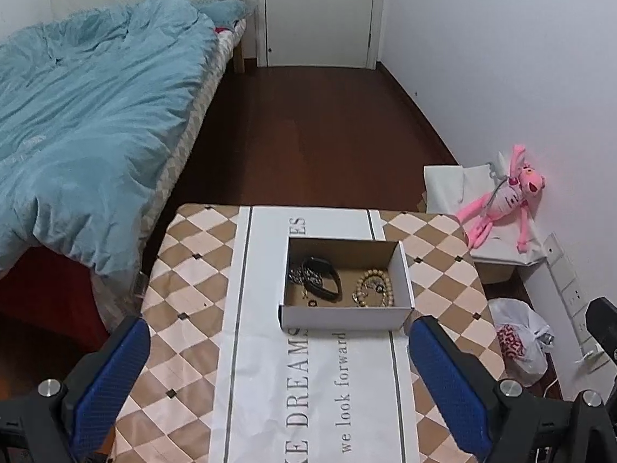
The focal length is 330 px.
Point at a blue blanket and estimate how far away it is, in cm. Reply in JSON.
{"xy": [58, 142], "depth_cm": 52.6}
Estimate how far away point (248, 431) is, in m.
0.36
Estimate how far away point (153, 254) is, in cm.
74.3
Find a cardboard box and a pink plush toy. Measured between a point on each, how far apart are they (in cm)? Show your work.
Cardboard box: pixel (351, 257), depth ≈ 52.4 cm
Pink plush toy: pixel (511, 196), depth ≈ 86.3 cm
Offset across the image ≈ 64.0 cm
Depth offset = 86.3 − 52.4 = 33.9 cm
Distance = √(offset across the image² + depth offset²) = √(64.0² + 33.9²) = 72.4 cm
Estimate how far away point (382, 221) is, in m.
0.62
